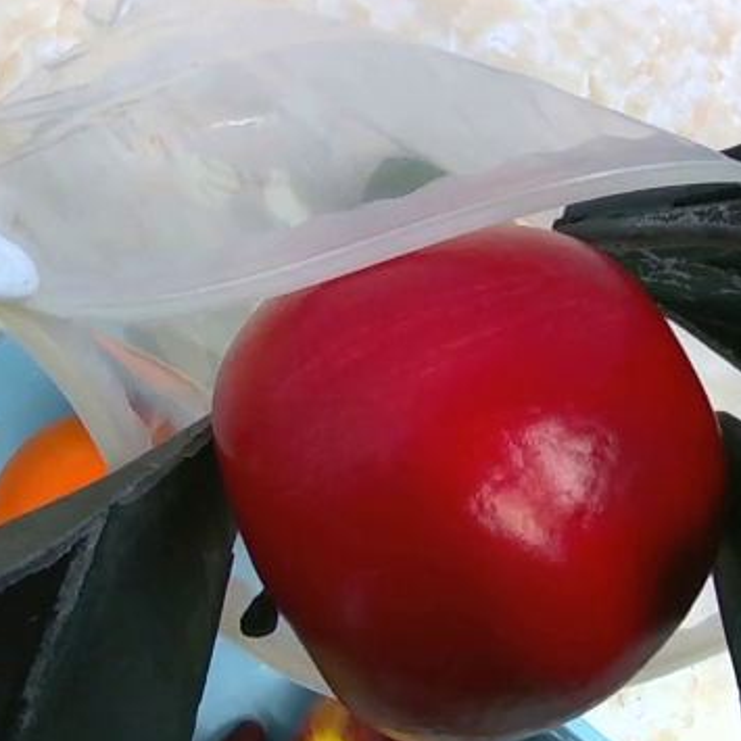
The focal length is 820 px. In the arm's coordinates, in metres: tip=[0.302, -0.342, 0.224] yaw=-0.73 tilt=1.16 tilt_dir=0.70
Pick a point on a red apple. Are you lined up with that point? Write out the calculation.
Red apple: at (472, 464)
Spot straight below the gripper: (473, 433)
Error right in the image ≈ -0.015 m
Error up in the image ≈ -0.011 m
Image right, in the arm's axes = (cos(yaw), sin(yaw)) = (cos(-0.73), sin(-0.73)) = (0.745, -0.667)
Image up, in the arm's axes = (-sin(yaw), cos(yaw)) = (0.667, 0.745)
Move = error right × image right + error up × image up = -0.015 × (0.745, -0.667) + (-0.011) × (0.667, 0.745) = (-0.019, 0.002) m
Goal = tip + move = (0.302, -0.342) + (-0.019, 0.002) = (0.283, -0.340) m
Length of the move = √((-0.019)² + 0.002²) = 0.019 m
Lined up (within 0.02 m)? 0.019 < 0.02, so yes
